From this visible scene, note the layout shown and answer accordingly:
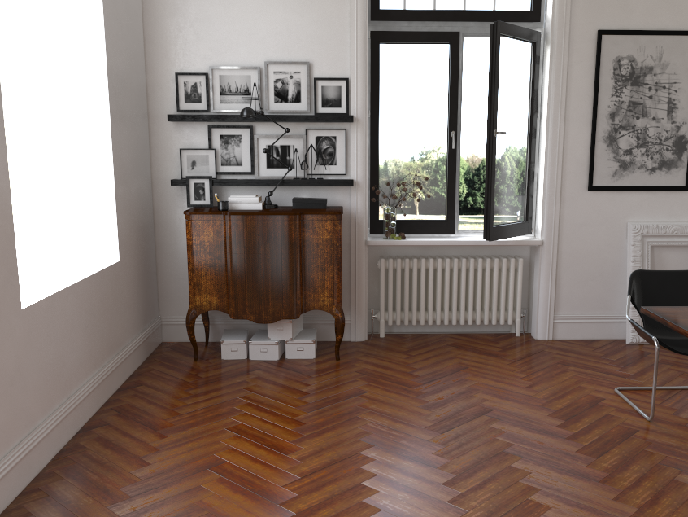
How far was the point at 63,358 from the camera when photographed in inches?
166

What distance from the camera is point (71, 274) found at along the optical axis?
15.5 ft

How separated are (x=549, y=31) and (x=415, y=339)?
2863 millimetres

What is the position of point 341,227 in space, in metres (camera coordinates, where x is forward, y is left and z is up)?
(5.69, 0.02, 0.24)

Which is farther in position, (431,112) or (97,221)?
(431,112)

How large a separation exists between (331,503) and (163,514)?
789mm

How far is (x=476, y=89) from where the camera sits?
939cm

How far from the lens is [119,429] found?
439 centimetres

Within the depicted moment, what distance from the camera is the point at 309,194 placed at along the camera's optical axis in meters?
6.25

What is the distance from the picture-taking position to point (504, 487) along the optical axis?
3.57 m

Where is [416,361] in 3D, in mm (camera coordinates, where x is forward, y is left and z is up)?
(5766, -587, -833)

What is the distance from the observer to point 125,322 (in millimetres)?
5417

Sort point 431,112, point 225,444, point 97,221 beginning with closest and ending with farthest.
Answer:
point 225,444 < point 97,221 < point 431,112

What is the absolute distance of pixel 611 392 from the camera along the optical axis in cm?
500

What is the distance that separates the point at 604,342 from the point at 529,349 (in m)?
0.76

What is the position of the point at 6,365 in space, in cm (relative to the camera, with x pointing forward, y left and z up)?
(350, 162, -52)

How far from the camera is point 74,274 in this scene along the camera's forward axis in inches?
185

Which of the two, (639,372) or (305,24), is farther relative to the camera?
(305,24)

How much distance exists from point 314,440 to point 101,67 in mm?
2954

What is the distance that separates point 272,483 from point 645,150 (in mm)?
4416

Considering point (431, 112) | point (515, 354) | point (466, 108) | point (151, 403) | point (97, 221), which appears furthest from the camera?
point (466, 108)

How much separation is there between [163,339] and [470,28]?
3.83 metres

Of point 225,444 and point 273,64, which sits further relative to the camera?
point 273,64
